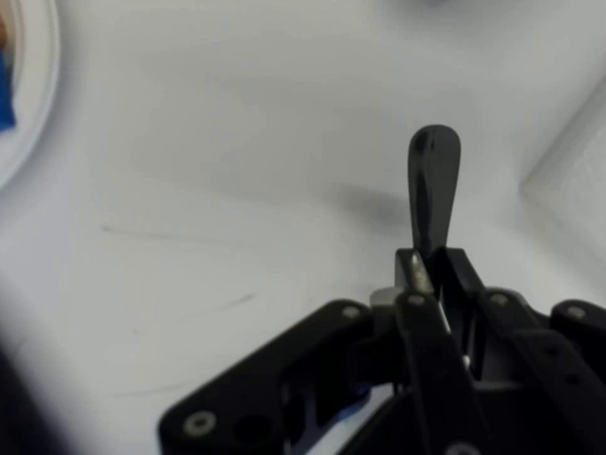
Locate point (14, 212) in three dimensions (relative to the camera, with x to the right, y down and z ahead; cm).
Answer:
(-10.8, -0.6, 18.5)

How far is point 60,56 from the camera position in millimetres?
183

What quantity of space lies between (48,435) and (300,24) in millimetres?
191

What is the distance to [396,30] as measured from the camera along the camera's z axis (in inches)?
7.88

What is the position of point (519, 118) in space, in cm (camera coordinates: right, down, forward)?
(10.4, -5.2, 21.3)

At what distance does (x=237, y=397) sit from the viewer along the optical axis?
9.2 cm

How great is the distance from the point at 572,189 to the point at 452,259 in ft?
0.286

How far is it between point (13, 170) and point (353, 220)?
0.418ft

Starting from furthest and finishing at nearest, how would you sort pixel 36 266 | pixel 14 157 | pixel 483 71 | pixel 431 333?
pixel 483 71, pixel 36 266, pixel 14 157, pixel 431 333

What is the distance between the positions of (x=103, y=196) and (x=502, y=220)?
176 millimetres

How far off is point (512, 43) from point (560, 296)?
4.98 inches

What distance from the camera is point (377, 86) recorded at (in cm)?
20.2

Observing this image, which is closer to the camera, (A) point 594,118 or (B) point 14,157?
(B) point 14,157

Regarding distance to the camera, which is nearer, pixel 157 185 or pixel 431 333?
pixel 431 333

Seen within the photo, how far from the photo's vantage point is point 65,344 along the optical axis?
19.1 cm

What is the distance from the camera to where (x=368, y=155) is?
0.204m

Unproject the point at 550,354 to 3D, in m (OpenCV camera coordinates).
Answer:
(0.052, 0.027, 0.092)

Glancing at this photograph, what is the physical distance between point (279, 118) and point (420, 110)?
64mm

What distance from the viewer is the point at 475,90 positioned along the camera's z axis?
20.9cm

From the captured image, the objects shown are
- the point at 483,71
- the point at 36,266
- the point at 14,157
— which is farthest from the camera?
the point at 483,71

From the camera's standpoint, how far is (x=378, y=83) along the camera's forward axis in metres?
0.201

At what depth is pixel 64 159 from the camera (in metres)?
0.186

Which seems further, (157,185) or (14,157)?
(157,185)
